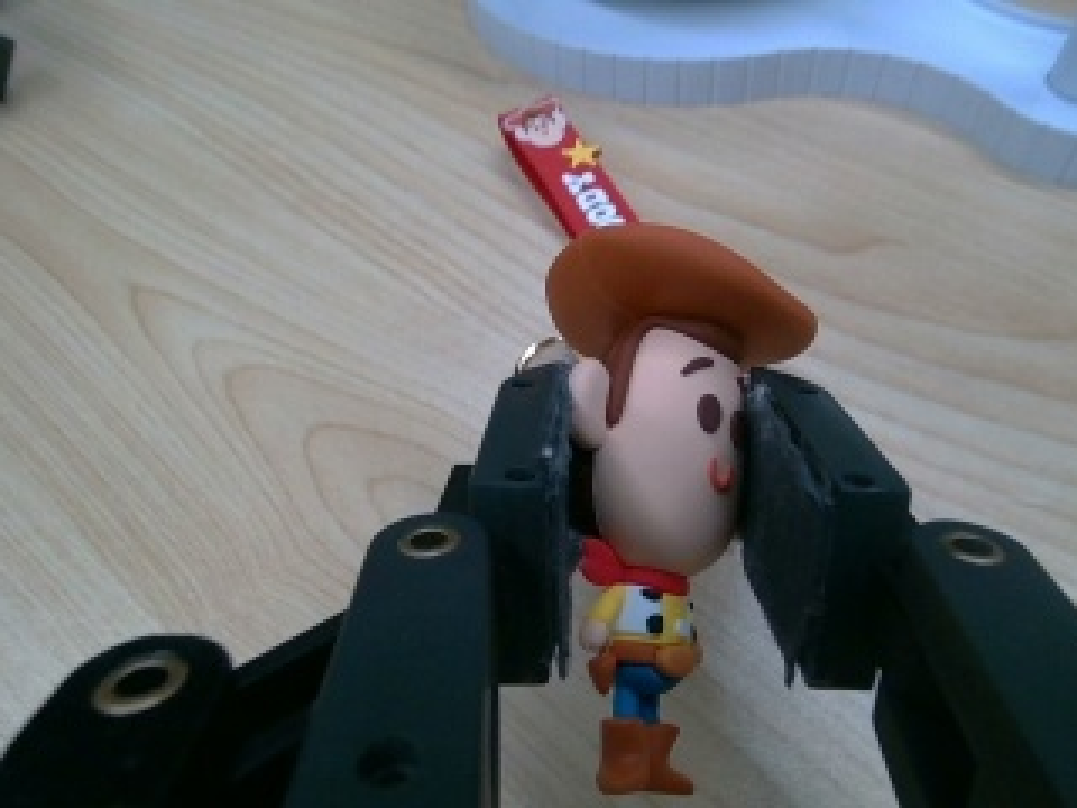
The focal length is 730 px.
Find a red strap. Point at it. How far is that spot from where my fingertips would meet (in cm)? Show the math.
Where the fingertips would meet: pixel (655, 446), depth ~ 11.2 cm
Red strap: pixel (570, 170), depth ~ 19.4 cm
Ahead = object depth - fingertip depth = 19.4 - 11.2 = 8.2 cm
Right of the fingertips ~ -1.6 cm
Down from the fingertips ~ -6.8 cm
Distance = sqrt(ahead**2 + right**2 + down**2) = sqrt(8.2**2 + (-1.6)**2 + (-6.8)**2) = 10.8 cm
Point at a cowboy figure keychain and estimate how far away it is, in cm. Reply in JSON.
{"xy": [664, 456], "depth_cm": 9.2}
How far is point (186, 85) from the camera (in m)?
0.251
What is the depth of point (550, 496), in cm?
7.8
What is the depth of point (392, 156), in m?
0.220
